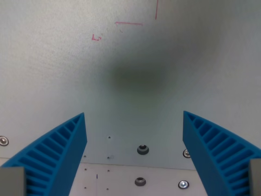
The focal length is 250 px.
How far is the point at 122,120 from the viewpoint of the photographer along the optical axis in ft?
1.180

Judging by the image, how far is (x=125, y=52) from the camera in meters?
0.320

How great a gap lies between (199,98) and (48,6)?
22.8cm

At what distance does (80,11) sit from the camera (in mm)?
301

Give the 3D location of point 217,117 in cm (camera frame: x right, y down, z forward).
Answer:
(12.4, 2.0, 35.8)

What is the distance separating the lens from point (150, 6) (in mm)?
299

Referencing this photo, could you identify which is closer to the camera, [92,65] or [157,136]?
[92,65]

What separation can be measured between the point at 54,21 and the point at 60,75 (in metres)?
0.068

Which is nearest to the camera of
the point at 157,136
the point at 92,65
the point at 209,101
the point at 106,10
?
the point at 106,10

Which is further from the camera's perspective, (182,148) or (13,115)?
(182,148)

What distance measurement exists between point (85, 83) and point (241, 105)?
0.718ft

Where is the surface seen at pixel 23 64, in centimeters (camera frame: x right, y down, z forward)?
(-14.0, -5.1, 32.6)

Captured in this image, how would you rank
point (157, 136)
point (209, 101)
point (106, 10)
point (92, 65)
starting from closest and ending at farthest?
point (106, 10), point (92, 65), point (209, 101), point (157, 136)

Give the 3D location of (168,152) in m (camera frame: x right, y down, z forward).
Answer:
(0.058, 0.075, 0.382)

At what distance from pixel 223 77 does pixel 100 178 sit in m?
0.242

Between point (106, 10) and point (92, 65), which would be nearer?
point (106, 10)

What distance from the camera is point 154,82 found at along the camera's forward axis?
0.336 meters

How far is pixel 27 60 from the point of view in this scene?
0.324 meters

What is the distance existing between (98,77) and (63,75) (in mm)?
46

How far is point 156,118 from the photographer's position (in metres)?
0.359

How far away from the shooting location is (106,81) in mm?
336

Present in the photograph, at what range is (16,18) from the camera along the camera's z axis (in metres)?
0.303

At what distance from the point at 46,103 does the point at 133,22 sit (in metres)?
0.163
